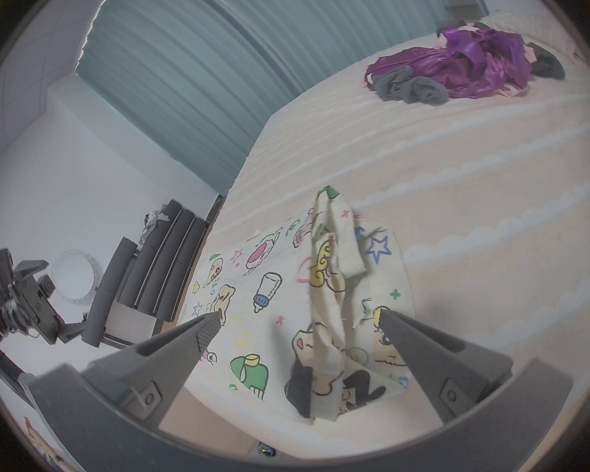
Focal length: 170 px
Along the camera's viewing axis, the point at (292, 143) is 0.44 meters out.
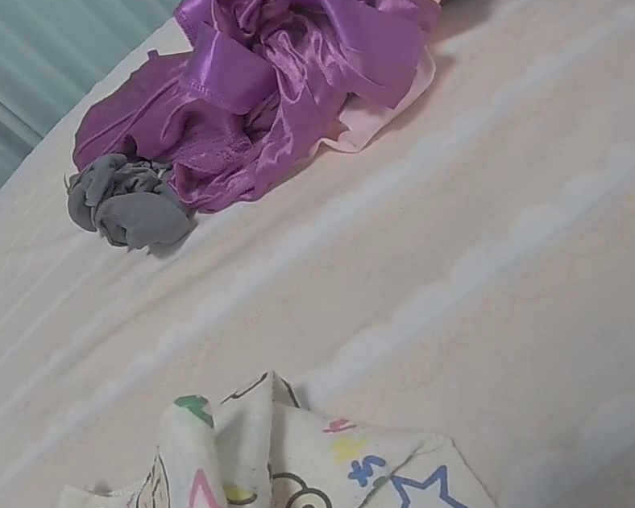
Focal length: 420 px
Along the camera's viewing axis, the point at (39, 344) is 0.31 meters out.
